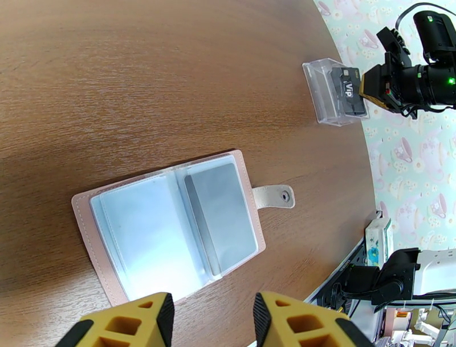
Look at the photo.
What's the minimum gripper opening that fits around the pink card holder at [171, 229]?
3.9 inches.

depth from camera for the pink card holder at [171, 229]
7.0 inches.

